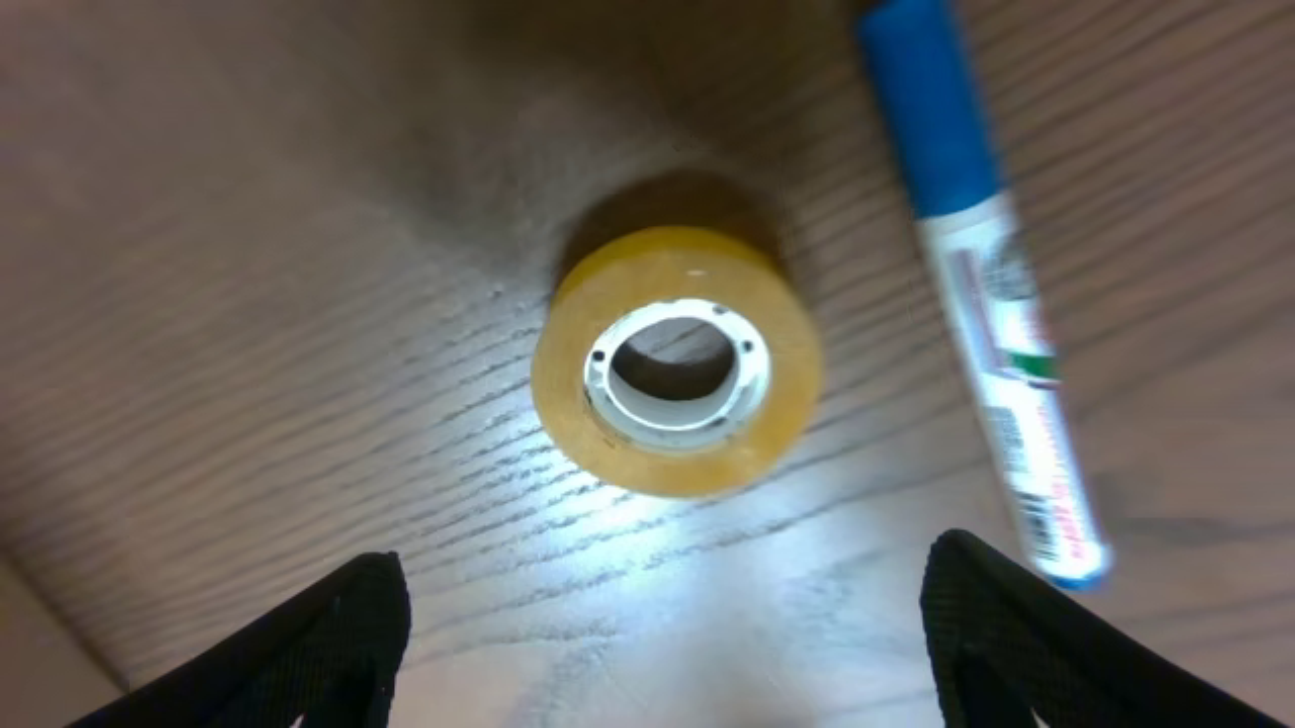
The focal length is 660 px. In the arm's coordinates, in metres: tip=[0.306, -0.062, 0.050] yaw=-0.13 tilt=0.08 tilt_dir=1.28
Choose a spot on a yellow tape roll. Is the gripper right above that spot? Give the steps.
Yellow tape roll: at (668, 447)
Going straight down, the gripper lands at: (639, 457)
Error right in the image ≈ 0.006 m
Error up in the image ≈ 0.001 m
Image right, in the arm's axes = (cos(yaw), sin(yaw)) = (cos(-0.13), sin(-0.13)) = (0.992, -0.130)
Image up, in the arm's axes = (-sin(yaw), cos(yaw)) = (0.130, 0.992)
Move = error right * image right + error up * image up = 0.006 * (0.992, -0.130) + 0.001 * (0.130, 0.992) = (0.006, 0.000) m
Target = tip + move = (0.306, -0.062) + (0.006, 0.000) = (0.312, -0.062) m
Length of the move = sqrt(0.006^2 + 0.000^2) = 0.006 m
Lined up (within 0.02 m)? 0.006 < 0.02, so yes
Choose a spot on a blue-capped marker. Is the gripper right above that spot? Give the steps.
Blue-capped marker: at (933, 112)
Going straight down, the gripper lands at: (639, 457)
Error right in the image ≈ 0.051 m
Error up in the image ≈ 0.067 m
Image right, in the arm's axes = (cos(yaw), sin(yaw)) = (cos(-0.13), sin(-0.13)) = (0.992, -0.130)
Image up, in the arm's axes = (-sin(yaw), cos(yaw)) = (0.130, 0.992)
Move = error right * image right + error up * image up = 0.051 * (0.992, -0.130) + 0.067 * (0.130, 0.992) = (0.059, 0.060) m
Target = tip + move = (0.306, -0.062) + (0.059, 0.060) = (0.365, -0.002) m
Length of the move = sqrt(0.059^2 + 0.060^2) = 0.084 m
Lined up (within 0.02 m)? 0.084 >= 0.02, so no
